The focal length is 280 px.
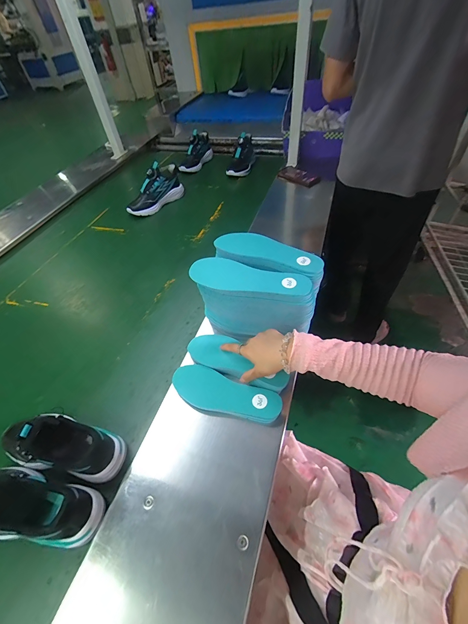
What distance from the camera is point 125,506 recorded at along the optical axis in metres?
0.431

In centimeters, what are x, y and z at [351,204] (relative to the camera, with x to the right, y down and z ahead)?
(43.7, -39.9, 103.7)

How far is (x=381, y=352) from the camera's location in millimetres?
434

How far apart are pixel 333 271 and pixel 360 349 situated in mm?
1111

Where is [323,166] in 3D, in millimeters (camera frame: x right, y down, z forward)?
(372, -605, 1157)

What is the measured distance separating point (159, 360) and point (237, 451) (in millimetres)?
270

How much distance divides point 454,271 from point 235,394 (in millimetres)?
1351

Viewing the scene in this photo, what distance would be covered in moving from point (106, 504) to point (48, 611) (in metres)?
0.133

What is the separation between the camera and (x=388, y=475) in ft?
3.346

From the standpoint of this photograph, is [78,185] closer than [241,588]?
No

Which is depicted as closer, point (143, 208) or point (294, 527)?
point (294, 527)

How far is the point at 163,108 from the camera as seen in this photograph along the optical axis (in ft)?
6.742

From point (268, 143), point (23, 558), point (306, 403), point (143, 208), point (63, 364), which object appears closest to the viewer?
point (23, 558)

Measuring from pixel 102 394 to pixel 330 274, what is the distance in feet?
4.118

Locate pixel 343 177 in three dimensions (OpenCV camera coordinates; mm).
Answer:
(412, -506, 1047)

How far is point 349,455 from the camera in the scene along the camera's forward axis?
42.73 inches

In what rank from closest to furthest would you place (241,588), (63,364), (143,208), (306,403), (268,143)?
1. (241,588)
2. (63,364)
3. (143,208)
4. (306,403)
5. (268,143)

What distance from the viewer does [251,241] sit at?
1.974ft

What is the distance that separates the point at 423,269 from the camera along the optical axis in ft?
5.068

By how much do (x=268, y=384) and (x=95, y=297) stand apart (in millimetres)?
573

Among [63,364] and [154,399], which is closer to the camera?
[154,399]

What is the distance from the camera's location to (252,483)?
444 mm

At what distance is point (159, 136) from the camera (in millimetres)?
1536
